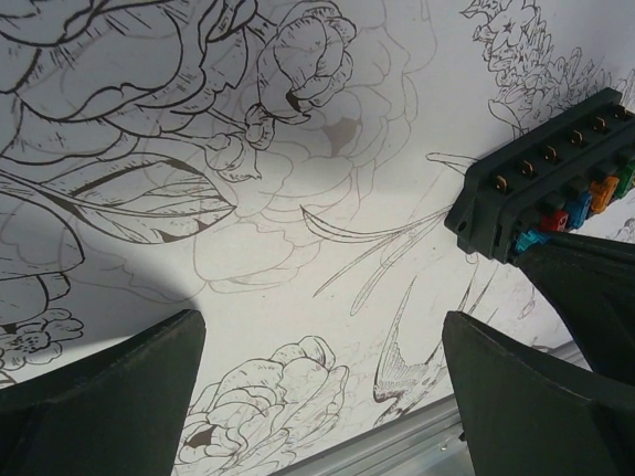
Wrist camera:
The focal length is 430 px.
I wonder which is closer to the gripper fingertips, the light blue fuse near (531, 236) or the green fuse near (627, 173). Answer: The light blue fuse is closer.
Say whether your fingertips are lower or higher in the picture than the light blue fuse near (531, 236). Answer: In the picture, the fingertips appear lower than the light blue fuse near (531, 236).
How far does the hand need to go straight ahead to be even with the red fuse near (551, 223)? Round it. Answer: 5 centimetres from the fingertips.
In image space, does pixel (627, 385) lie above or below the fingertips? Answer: Pixel (627, 385) appears below the fingertips in the image.
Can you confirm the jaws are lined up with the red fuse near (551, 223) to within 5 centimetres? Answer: No
